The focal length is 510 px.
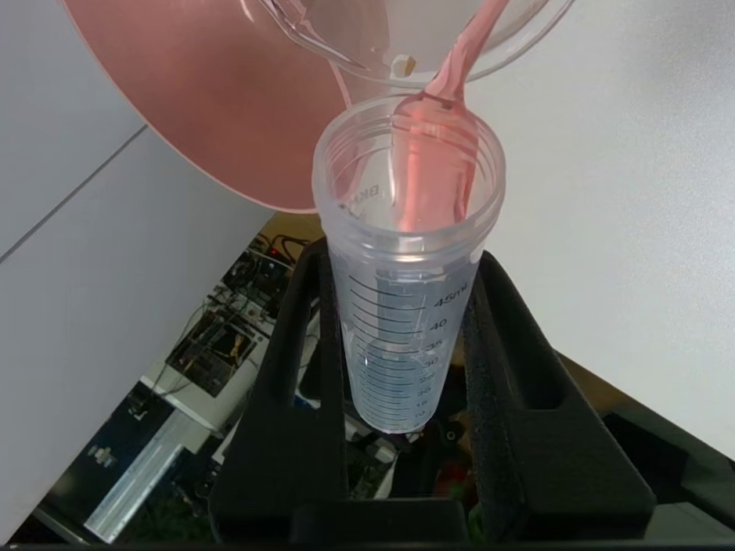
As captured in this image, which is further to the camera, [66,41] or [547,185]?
[66,41]

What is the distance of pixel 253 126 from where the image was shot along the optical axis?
0.270 metres

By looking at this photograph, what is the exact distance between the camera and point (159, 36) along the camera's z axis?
0.794 ft

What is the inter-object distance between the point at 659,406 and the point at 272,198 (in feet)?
1.009

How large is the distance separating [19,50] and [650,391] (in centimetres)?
44.9

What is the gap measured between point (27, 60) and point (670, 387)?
1.456 ft

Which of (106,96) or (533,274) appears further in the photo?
(106,96)

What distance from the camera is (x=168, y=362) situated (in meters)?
2.466

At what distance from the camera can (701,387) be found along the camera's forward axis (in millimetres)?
318

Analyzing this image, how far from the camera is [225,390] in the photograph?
7.871 feet

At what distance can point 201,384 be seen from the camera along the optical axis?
241.9 centimetres

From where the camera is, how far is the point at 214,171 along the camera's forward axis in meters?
0.265

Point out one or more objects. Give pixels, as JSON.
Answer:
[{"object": "beaker", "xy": [408, 33]}]

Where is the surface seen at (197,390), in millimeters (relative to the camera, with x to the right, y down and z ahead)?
(-819, 553, 2415)

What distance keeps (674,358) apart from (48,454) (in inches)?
24.16

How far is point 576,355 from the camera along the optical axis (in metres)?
0.371

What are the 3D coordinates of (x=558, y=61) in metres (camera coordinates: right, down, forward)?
(0.075, -0.084, 0.199)

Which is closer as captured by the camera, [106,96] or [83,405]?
[106,96]
